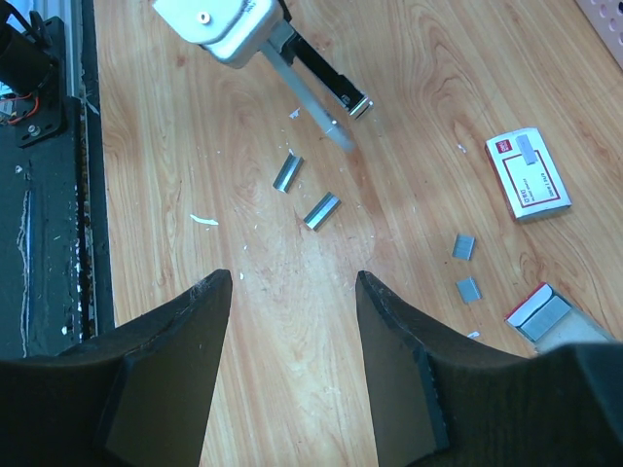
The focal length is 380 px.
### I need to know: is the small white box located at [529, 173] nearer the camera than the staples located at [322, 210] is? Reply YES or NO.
YES

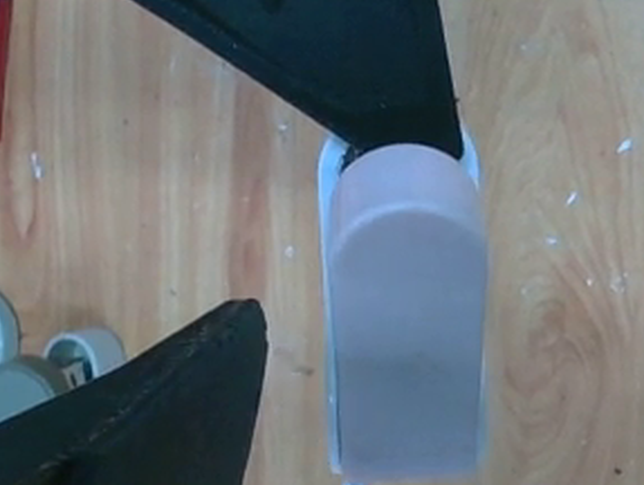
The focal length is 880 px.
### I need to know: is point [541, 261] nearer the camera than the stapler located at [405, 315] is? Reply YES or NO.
NO

